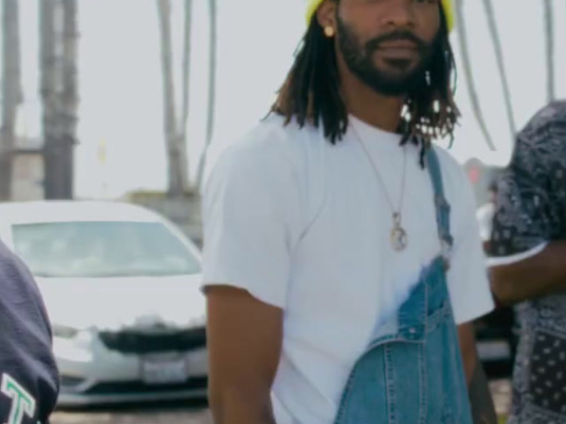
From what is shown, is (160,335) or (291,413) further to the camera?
(160,335)

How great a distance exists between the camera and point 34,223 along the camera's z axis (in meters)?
11.7

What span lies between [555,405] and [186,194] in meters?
35.4

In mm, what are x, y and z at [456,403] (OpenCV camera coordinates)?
(313, 347, 2635)

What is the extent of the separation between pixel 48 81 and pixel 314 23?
66.2ft

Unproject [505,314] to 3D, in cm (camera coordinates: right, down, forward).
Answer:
(172, 80, 1126)

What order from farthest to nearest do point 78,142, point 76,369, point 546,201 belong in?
point 78,142 > point 76,369 > point 546,201

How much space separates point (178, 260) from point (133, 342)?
1405mm

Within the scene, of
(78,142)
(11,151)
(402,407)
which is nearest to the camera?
(402,407)

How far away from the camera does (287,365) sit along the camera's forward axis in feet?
8.37

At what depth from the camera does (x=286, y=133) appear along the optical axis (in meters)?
2.60

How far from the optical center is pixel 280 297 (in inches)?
97.3

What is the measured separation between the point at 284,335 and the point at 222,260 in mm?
185

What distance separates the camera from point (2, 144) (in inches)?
1114

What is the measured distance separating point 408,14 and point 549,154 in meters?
0.83

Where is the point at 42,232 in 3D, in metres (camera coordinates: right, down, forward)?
(-1.83, 0.16, 11.66)

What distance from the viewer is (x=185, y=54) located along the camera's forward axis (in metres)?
44.4

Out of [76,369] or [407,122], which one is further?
[76,369]

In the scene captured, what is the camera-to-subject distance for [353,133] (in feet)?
8.81

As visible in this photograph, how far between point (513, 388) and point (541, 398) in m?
0.17

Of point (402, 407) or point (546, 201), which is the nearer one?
point (402, 407)

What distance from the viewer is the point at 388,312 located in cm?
254

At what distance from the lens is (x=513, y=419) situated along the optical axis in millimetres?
3469
